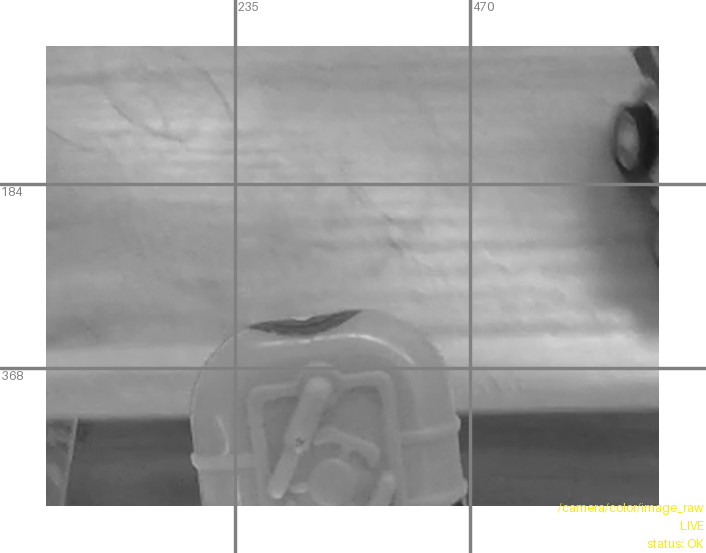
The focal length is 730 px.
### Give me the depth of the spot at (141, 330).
12.8 centimeters

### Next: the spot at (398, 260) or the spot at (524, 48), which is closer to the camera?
the spot at (398, 260)

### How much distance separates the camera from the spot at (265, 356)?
7.0 centimeters

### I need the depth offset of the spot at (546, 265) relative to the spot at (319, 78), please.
-2.4 centimeters

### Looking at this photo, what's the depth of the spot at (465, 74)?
15.7 centimeters

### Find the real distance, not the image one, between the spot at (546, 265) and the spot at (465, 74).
4.8 centimeters

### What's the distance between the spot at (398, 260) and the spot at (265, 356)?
6.7 centimeters

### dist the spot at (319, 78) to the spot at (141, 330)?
6.7 centimeters

